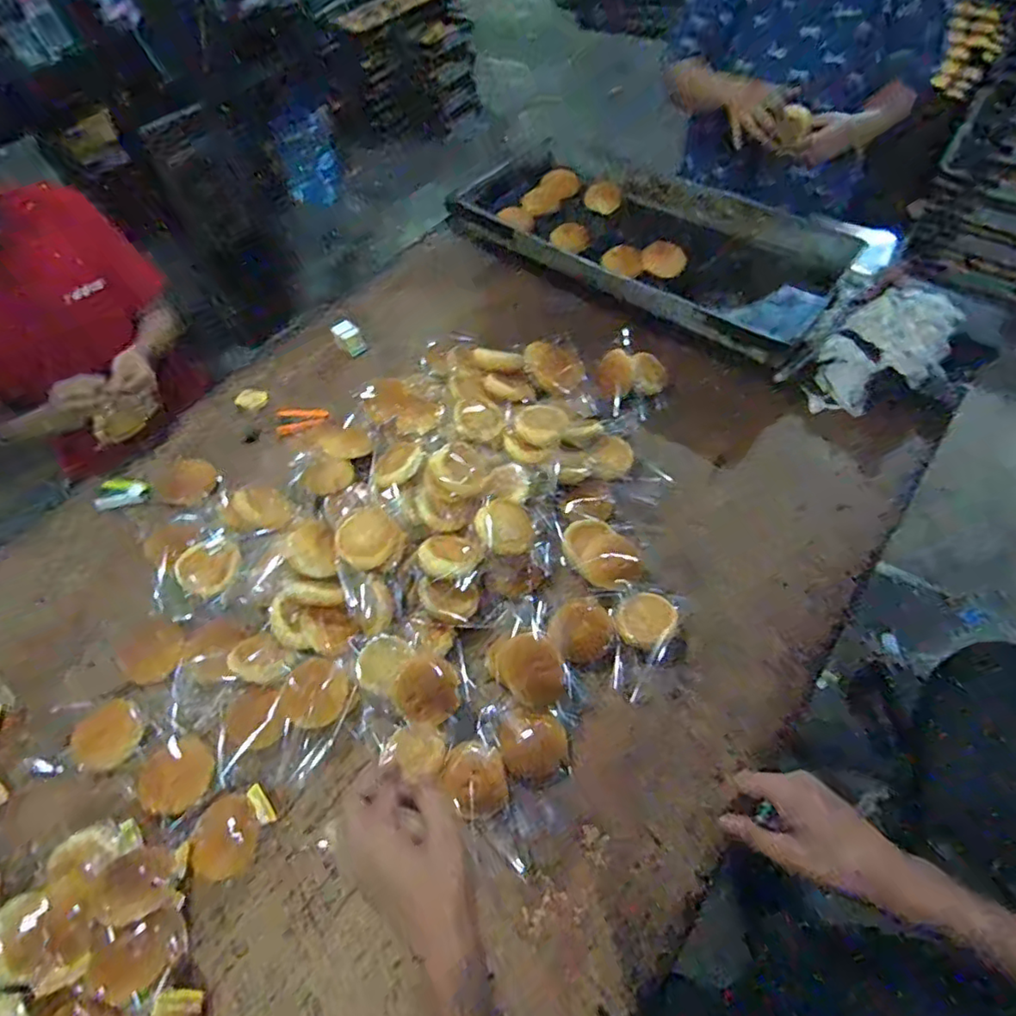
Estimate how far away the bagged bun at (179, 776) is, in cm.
81.8
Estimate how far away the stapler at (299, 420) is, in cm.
118.6
